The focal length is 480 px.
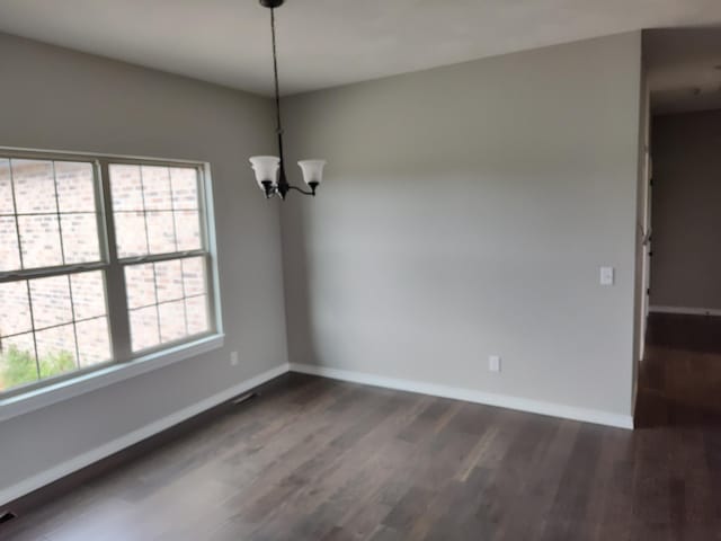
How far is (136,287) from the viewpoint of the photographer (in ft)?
11.9

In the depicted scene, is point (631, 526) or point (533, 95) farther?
point (533, 95)

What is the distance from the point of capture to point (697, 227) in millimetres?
6562

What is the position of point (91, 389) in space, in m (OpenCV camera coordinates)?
(-1.79, 0.79, 3.23)

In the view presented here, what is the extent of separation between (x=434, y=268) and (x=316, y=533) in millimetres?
2295

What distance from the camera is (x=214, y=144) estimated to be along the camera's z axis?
4.10 meters

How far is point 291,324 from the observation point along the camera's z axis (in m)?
4.97

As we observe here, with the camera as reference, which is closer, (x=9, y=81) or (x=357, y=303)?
(x=9, y=81)

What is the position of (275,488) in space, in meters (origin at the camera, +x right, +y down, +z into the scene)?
(-0.51, 1.31, 2.91)

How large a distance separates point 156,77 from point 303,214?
1730 millimetres

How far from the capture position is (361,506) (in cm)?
269

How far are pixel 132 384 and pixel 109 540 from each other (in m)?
1.23

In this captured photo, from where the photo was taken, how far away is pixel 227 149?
166 inches

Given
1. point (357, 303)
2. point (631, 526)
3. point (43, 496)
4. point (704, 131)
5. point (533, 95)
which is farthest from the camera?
point (704, 131)

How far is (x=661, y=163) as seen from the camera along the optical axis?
21.9 ft

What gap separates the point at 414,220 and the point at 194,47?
2.10 m

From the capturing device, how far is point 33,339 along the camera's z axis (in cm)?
301

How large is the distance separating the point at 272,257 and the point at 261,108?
142cm

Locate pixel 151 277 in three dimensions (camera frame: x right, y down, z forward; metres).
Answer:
(-1.62, 0.06, 3.75)

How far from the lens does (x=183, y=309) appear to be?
13.2 ft

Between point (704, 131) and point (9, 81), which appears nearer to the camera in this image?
point (9, 81)

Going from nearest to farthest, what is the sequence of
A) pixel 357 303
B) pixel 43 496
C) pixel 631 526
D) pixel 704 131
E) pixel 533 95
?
pixel 631 526
pixel 43 496
pixel 533 95
pixel 357 303
pixel 704 131

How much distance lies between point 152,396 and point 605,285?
3431 millimetres
